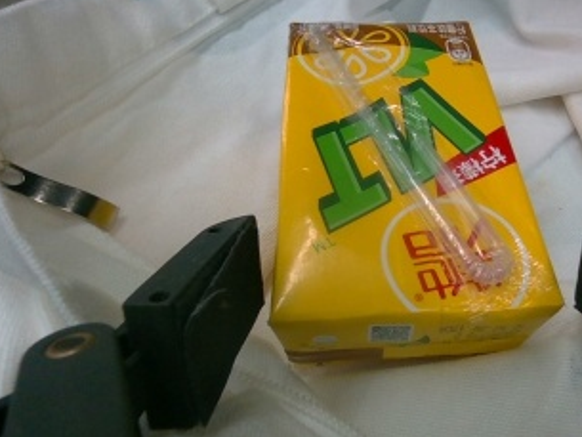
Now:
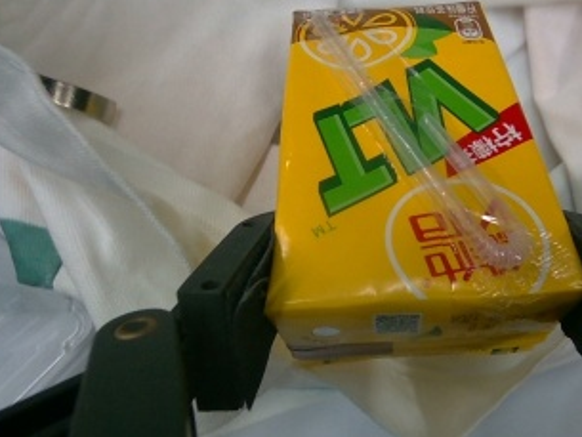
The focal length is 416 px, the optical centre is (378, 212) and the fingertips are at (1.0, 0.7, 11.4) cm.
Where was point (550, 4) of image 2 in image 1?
out of view
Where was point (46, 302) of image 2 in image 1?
out of view
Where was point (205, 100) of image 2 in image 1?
[216, 206]
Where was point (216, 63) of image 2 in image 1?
[235, 172]
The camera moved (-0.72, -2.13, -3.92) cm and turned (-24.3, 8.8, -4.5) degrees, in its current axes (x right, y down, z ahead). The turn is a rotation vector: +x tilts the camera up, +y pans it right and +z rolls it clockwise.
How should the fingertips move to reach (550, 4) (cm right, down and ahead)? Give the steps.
Match in image 1: out of view, so can't triangulate
Depth ≈ 20.2 cm
Right of the camera ≈ 8.5 cm
Down from the camera ≈ -10.2 cm
From the fingertips = (right, down, depth) − fingertips = (8.5, -10.2, 20.2) − (1.0, 0.7, 11.4) = (7.5, -10.9, 8.8) cm
Between the fingers? no
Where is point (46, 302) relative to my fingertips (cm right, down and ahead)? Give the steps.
Match in image 1: out of view, so can't triangulate
Depth ≈ 15.7 cm
Right of the camera ≈ -12.7 cm
Down from the camera ≈ 3.4 cm
From the fingertips = (right, down, depth) − fingertips = (-12.7, 3.4, 15.7) − (1.0, 0.7, 11.4) = (-13.7, 2.7, 4.3) cm
Between the fingers? no
